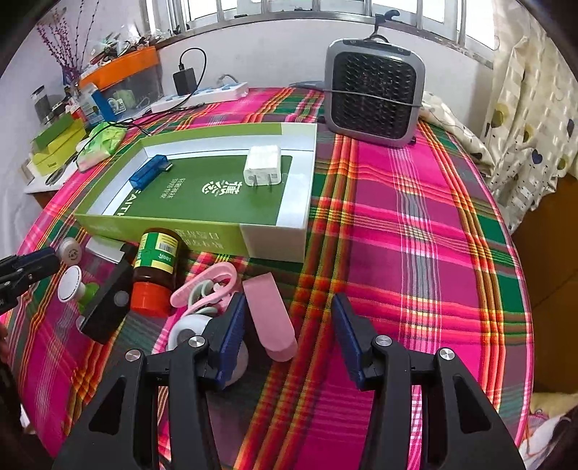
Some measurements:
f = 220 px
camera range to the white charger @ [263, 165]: 18.6 cm
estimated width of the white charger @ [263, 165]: 3.3 cm
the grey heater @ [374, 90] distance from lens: 18.9 cm
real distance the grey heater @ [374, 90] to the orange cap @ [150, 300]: 27.9 cm
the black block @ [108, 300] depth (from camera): 11.1 cm
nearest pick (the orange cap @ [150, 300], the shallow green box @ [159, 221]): the orange cap
